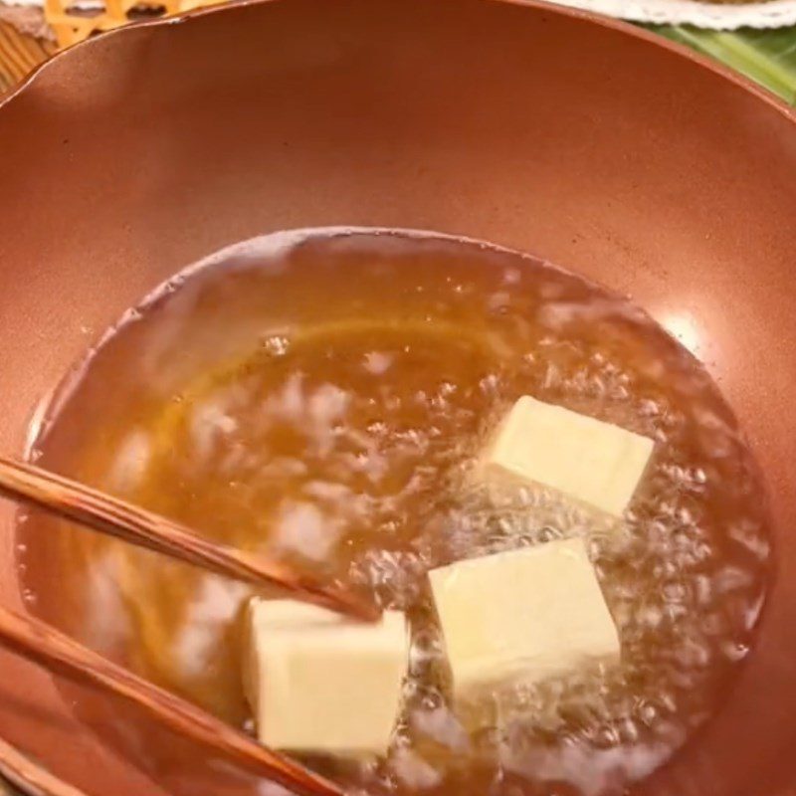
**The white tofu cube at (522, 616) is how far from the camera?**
18.1 in.

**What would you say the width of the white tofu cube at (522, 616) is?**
1.6 in.

